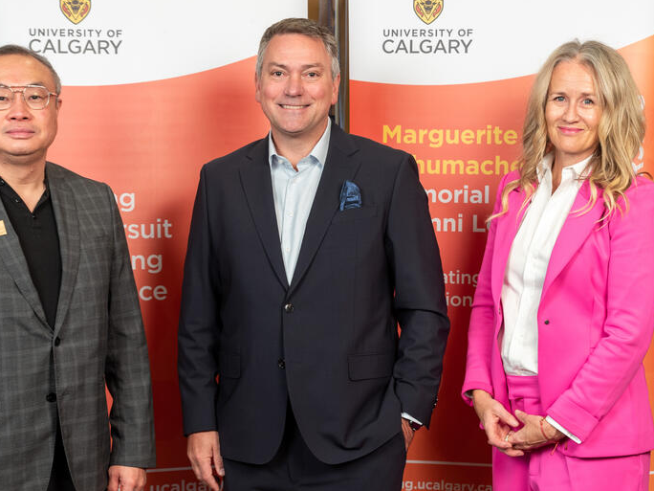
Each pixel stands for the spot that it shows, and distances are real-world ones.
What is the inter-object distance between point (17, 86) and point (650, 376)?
2.15 metres

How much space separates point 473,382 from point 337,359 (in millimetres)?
428

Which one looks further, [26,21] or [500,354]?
[26,21]

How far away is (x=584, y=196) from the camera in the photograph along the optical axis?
1.89 m

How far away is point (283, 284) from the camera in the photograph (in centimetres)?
188

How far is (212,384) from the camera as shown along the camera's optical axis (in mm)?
2005

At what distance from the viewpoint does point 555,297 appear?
1867 mm

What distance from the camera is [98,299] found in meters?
1.80

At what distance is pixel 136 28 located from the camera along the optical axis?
255 cm

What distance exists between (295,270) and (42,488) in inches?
30.1

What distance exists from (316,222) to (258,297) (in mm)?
240

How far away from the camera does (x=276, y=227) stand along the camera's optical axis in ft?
6.28

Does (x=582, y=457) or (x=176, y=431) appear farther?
(x=176, y=431)

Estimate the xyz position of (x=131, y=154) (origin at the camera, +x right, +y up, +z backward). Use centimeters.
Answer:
(-68, 32, -260)

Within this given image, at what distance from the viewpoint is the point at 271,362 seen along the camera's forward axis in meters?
1.90

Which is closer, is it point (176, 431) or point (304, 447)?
point (304, 447)

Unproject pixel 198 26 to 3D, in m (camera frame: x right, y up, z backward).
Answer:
(-0.45, 0.76, -2.58)

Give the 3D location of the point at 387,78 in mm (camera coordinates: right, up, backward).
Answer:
(213, 588, -2600)

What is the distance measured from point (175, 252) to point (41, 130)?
3.09ft

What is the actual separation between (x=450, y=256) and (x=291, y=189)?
863 mm

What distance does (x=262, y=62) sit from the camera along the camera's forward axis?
6.52 ft
